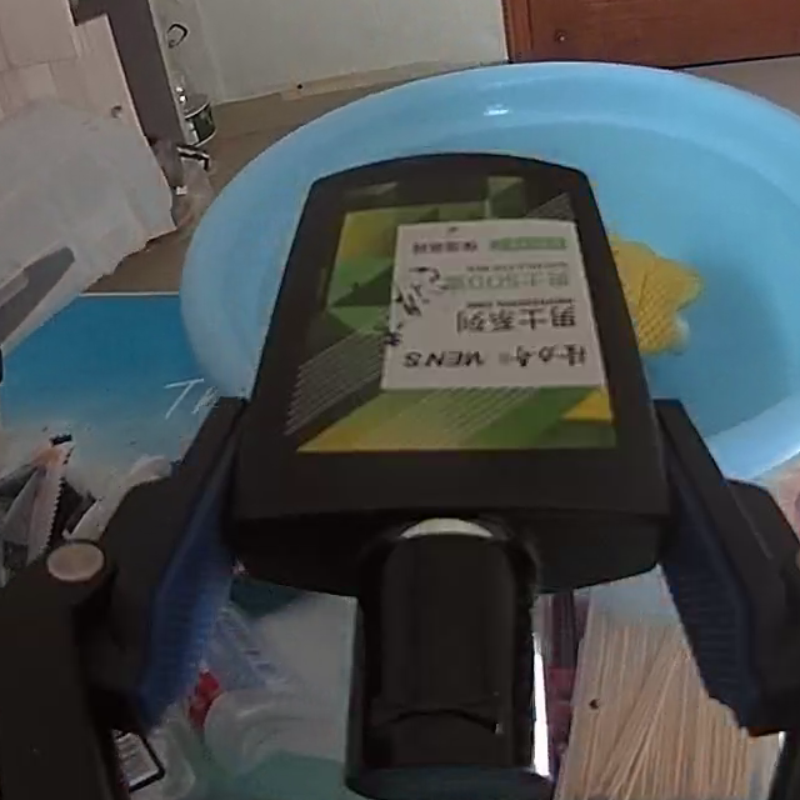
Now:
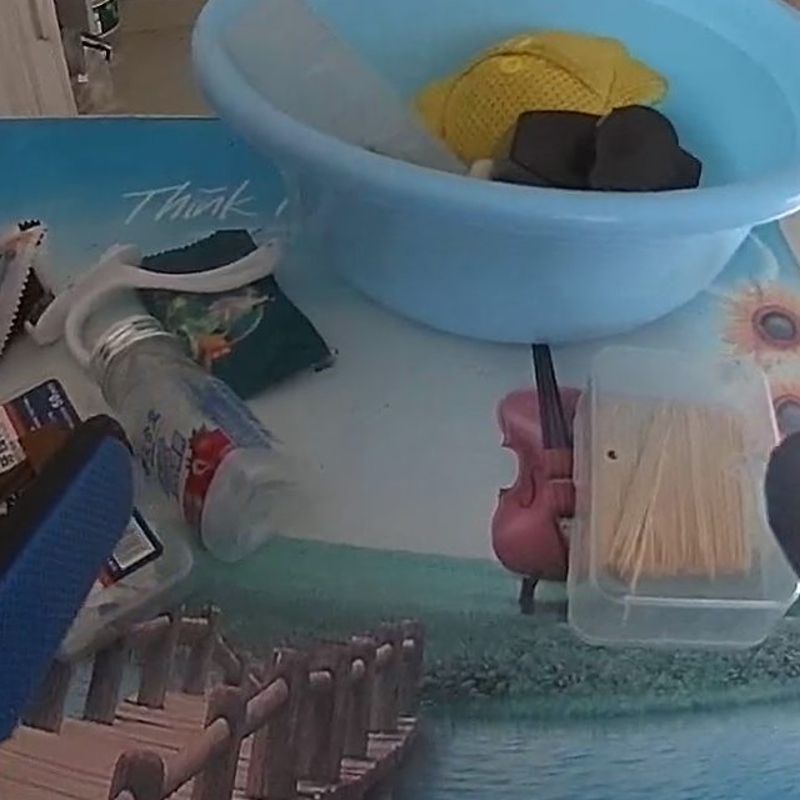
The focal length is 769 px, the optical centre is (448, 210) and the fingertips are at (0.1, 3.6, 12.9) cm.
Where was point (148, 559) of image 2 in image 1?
[155, 778]
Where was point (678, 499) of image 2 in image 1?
[677, 728]
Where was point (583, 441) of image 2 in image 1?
[583, 670]
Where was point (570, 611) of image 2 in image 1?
out of view
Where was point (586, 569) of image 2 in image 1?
out of view
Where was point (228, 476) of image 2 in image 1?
[220, 715]
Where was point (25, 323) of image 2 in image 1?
[62, 532]
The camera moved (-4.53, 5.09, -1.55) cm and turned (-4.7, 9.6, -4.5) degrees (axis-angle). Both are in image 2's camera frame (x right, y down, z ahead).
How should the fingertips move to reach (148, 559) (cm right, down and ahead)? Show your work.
Same point in image 1: (155, 778)
Lens distortion: too large to triangulate
Depth by eye: about 17.2 cm
Right of the camera: about -7.7 cm
Down from the camera: about 8.9 cm
From the fingertips = (right, down, depth) - fingertips = (-7.7, 8.9, 17.2) - (0.1, 3.6, 12.9) = (-7.8, 5.3, 4.3) cm
Between the fingers? no
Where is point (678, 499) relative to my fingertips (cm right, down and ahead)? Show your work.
Same point in image 1: (677, 728)
Lens distortion: too large to triangulate
Depth by eye: about 21.5 cm
Right of the camera: about 7.0 cm
Down from the camera: about 8.8 cm
From the fingertips = (right, down, depth) - fingertips = (7.0, 8.8, 21.5) - (0.1, 3.6, 12.9) = (6.9, 5.2, 8.6) cm
Between the fingers? no
